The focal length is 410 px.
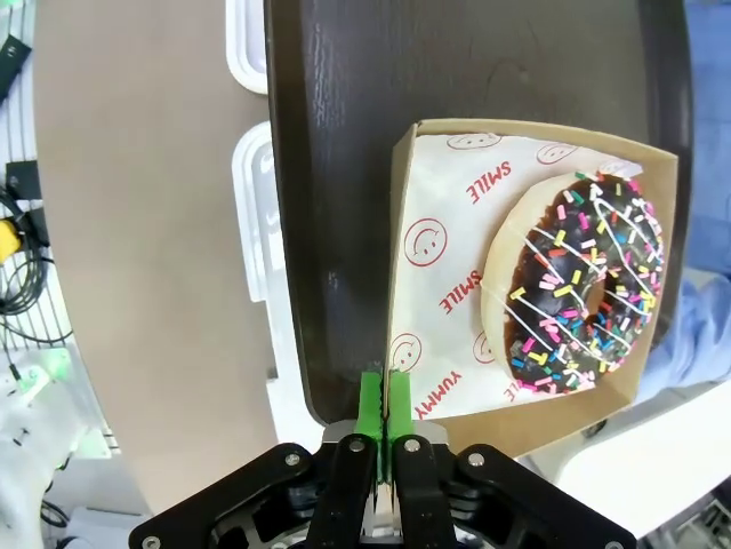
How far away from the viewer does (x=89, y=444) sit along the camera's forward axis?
610 millimetres

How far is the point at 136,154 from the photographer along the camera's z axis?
37.3cm

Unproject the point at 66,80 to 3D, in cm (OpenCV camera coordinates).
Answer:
(-32.7, -22.2, 32.5)

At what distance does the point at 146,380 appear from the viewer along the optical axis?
45.5 cm

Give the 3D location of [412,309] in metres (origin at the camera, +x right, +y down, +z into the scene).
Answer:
(0.019, 0.010, 0.169)

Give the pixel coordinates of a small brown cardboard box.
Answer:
(537, 135)

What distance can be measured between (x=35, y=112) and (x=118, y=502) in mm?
1922

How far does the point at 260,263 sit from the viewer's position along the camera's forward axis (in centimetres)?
41.8

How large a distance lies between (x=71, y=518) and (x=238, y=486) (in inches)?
92.19

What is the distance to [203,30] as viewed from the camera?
0.345 meters

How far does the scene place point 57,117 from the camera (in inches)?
13.23

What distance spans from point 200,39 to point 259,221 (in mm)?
205

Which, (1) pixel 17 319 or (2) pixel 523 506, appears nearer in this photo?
(2) pixel 523 506

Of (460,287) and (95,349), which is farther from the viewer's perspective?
(95,349)

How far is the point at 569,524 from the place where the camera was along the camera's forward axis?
2.74 inches

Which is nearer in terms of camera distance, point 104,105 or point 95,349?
point 104,105

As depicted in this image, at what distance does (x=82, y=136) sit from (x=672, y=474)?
4.999ft

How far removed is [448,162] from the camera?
0.155m
